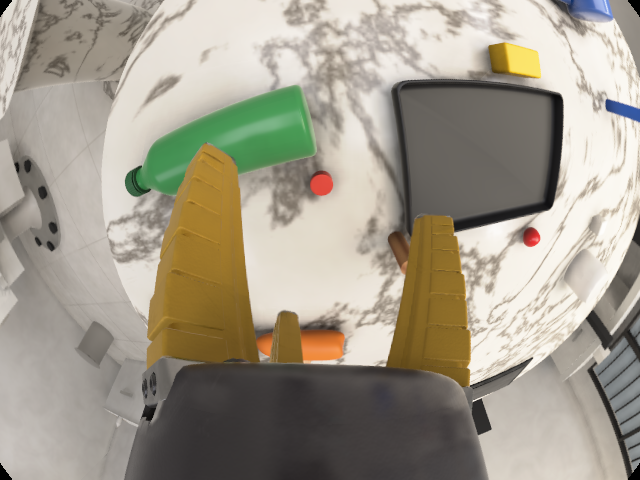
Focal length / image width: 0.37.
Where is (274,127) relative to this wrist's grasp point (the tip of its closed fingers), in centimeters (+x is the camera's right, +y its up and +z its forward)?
(-2.4, 7.2, -0.2)

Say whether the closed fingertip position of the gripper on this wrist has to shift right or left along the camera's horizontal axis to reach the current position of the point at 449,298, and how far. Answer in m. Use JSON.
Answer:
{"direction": "right", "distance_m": 0.049}

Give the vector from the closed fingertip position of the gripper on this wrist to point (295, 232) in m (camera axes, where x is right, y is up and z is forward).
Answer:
(-0.021, 0.010, 0.103)

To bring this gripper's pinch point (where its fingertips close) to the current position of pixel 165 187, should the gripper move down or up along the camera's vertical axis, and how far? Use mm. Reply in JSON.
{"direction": "up", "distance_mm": 44}

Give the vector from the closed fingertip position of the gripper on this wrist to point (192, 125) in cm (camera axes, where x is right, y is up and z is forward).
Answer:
(-8.8, 8.5, 0.4)

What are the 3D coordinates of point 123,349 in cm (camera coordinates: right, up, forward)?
(-254.8, -142.0, 205.6)

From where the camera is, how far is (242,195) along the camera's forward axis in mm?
216

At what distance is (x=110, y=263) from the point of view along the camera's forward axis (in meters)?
1.282

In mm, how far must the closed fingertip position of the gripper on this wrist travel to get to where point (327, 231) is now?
104

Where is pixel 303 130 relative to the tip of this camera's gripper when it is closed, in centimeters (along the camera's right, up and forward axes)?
(-0.6, 7.0, -0.1)

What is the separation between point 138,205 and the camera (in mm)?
216

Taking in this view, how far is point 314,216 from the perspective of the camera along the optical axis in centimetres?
22.9

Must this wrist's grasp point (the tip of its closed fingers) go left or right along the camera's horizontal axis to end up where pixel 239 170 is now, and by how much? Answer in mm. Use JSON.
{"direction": "left", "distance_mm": 54}

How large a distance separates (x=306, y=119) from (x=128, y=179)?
0.566ft

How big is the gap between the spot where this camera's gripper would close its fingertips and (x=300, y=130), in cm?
7.1

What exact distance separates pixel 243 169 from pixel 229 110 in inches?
1.75

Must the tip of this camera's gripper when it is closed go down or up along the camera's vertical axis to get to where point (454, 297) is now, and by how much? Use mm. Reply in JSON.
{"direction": "down", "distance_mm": 18}

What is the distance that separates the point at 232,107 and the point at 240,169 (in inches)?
1.80

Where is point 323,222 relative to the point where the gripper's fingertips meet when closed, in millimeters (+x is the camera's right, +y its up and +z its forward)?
(8, 20, 97)

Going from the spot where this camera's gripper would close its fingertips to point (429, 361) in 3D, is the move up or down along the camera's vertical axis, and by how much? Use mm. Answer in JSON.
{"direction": "down", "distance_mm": 32}
